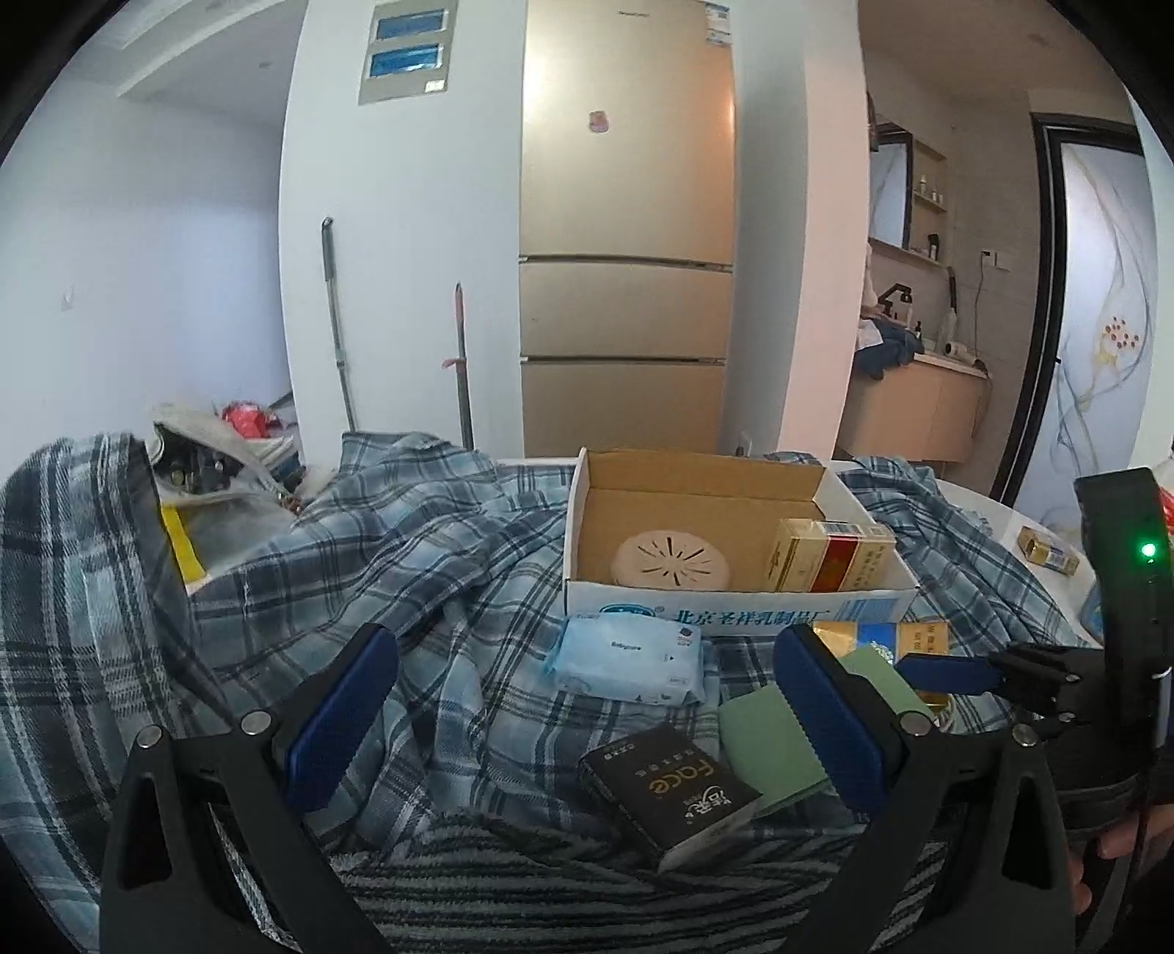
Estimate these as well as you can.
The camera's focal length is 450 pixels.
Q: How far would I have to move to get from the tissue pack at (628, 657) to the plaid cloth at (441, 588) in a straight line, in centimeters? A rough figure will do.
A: 12 cm
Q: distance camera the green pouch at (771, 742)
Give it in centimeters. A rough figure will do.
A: 17 cm
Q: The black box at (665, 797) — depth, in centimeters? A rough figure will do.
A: 14 cm
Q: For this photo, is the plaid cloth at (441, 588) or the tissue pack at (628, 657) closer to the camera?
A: The tissue pack
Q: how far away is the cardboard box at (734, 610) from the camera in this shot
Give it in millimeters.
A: 247 mm
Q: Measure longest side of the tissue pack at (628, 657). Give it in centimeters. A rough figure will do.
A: 8 cm
